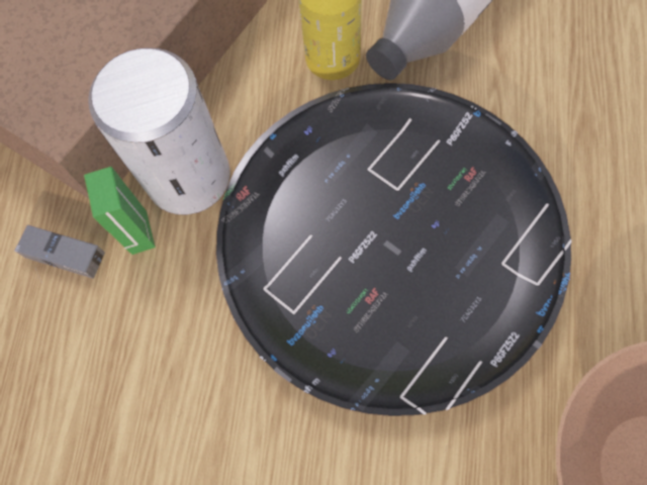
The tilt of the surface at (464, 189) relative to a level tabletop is 0°.
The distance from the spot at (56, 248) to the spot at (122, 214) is 3.3 inches.
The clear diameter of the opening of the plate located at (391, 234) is 9.5 inches.
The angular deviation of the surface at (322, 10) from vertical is 0°.
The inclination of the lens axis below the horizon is 70°.
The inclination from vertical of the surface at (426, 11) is 58°.
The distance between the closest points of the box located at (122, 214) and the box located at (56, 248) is 0.7 inches.
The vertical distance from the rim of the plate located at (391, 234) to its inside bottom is 0.7 inches.
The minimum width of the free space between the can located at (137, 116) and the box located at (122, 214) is 0.3 inches.
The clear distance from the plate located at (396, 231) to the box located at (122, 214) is 2.0 inches.
